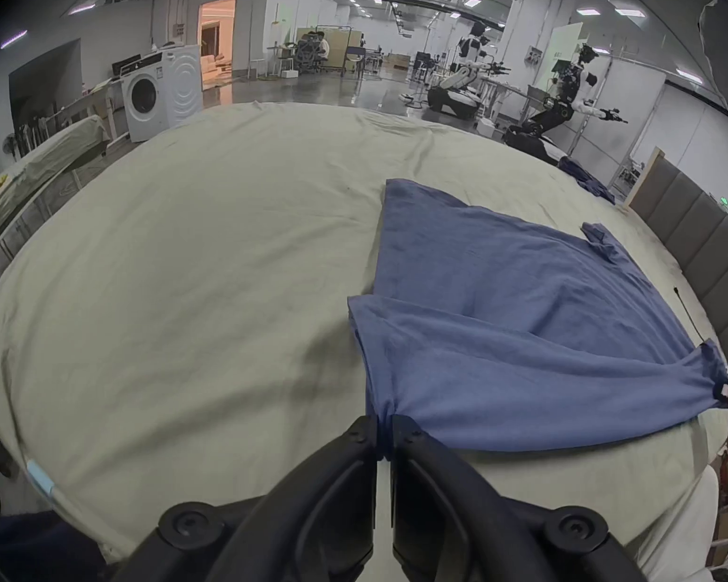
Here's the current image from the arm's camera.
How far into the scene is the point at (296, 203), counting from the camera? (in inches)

Around 13.5in.

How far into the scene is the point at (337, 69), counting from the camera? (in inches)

Around 198.2in.

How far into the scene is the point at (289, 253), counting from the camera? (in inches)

Around 10.9in.

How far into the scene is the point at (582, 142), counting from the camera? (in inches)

Around 88.5in.

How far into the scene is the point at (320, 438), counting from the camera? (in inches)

Around 6.5in.

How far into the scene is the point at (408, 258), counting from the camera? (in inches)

Around 11.2in.

